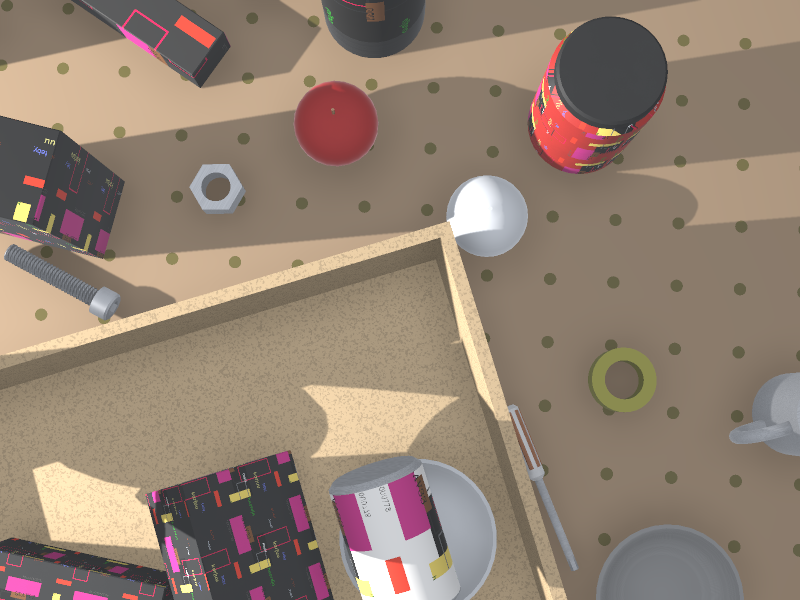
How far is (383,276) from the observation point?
2.903 feet

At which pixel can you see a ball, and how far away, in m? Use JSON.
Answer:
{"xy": [487, 215], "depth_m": 0.826}

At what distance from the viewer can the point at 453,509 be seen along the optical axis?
0.860 meters

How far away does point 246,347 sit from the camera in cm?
87.9

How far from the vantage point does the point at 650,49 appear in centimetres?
75.0

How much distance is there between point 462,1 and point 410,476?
0.417 meters

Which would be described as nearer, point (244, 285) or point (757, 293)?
point (244, 285)

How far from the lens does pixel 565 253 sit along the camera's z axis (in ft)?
2.918

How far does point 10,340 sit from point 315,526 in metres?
0.302

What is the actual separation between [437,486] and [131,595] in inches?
9.99

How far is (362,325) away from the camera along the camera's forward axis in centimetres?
88.1

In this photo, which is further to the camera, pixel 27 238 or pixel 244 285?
pixel 27 238

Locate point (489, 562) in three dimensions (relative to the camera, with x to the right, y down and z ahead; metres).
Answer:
(0.071, 0.208, 0.828)

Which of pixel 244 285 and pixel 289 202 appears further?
pixel 289 202

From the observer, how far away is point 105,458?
87.1 centimetres

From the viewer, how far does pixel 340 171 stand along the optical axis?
897 millimetres

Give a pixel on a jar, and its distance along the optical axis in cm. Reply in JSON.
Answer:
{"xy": [597, 94], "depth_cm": 74.7}

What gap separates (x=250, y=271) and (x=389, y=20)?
0.238 meters

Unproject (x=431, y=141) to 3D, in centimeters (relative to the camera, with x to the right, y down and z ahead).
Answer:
(2.7, -13.6, 89.9)
